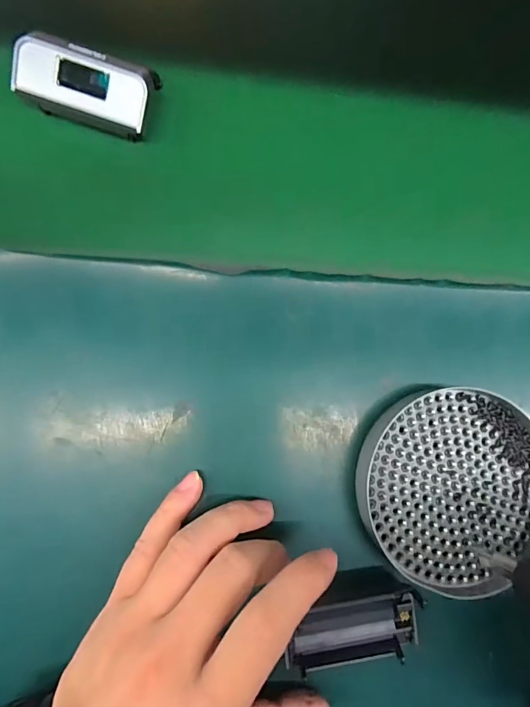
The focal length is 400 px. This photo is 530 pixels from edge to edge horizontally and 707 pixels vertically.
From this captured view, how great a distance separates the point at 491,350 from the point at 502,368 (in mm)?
14

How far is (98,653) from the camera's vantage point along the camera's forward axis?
7.17 inches

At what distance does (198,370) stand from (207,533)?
0.289 feet

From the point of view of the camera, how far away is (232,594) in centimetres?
18.2

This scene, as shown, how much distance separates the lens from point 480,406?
0.24 m

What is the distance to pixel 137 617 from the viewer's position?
184 millimetres

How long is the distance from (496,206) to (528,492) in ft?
0.63

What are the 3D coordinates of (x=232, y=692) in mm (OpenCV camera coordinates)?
(-13, 134, 158)

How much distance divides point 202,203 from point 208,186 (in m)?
0.01

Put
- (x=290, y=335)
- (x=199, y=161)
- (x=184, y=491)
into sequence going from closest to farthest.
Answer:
1. (x=184, y=491)
2. (x=290, y=335)
3. (x=199, y=161)

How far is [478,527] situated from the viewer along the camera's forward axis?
0.768ft

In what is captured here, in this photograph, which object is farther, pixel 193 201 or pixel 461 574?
pixel 193 201

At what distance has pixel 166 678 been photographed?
164 millimetres

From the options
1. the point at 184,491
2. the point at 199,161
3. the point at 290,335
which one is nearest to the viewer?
the point at 184,491

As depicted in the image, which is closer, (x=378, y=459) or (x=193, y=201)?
(x=378, y=459)

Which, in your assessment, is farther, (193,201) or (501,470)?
(193,201)

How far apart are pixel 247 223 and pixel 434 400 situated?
0.17 m

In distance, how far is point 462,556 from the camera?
9.12 inches

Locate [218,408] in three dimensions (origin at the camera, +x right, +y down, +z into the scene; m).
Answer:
(-0.027, 0.032, 0.236)

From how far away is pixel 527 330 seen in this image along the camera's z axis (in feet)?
0.84

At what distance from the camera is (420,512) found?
23.1cm

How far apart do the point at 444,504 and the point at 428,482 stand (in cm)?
1.6

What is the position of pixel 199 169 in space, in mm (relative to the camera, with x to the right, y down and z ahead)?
(-43, -122, 270)
